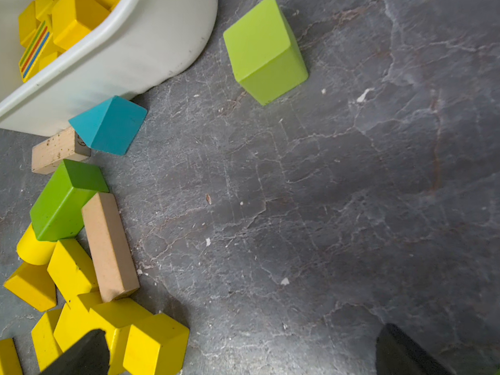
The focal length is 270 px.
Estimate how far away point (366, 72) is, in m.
0.133
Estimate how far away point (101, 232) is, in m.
0.201
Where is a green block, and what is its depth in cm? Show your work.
Location: (262, 46)
Opposite edges: (232, 68), (294, 36)
Span in the image = √((294 - 232)² + (68 - 36)²) = 70 px
Real span ≈ 3.2 cm
Distance = focal length · real span / span in the image = 270 · 3.2 / 70 = 12.3 cm
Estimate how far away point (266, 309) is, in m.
0.147
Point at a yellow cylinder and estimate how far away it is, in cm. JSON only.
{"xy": [34, 249], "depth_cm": 22.6}
